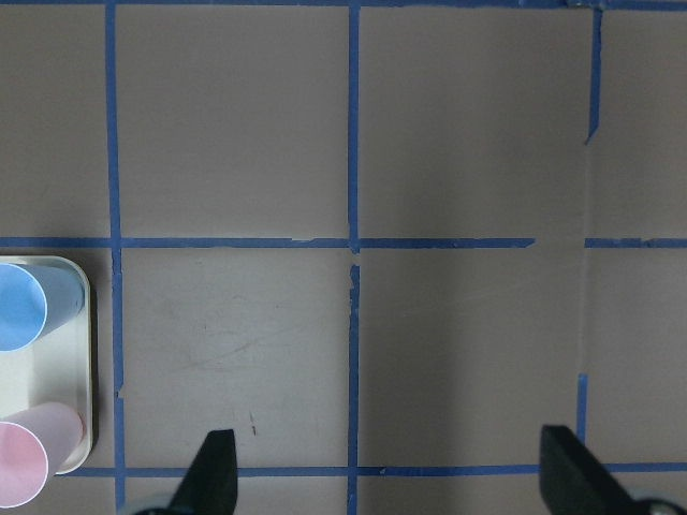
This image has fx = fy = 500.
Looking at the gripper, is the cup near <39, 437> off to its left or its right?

Left

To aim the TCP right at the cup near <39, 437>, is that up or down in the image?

Down

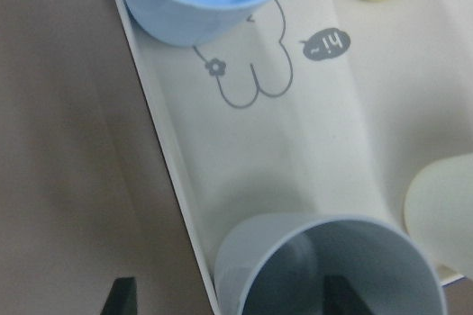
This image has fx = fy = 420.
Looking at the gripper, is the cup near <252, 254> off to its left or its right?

Right

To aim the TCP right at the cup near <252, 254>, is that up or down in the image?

Up

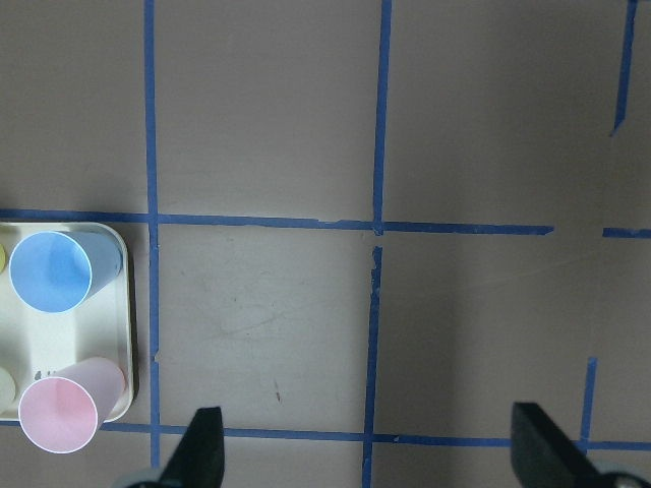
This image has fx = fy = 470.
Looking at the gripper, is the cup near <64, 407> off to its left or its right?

Left

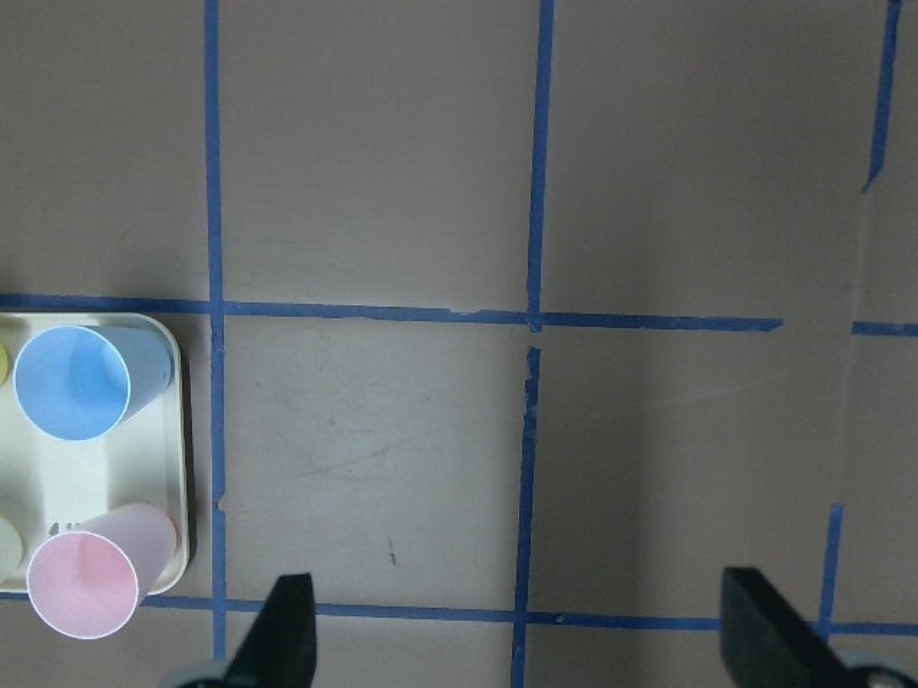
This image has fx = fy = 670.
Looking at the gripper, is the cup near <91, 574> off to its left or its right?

Left

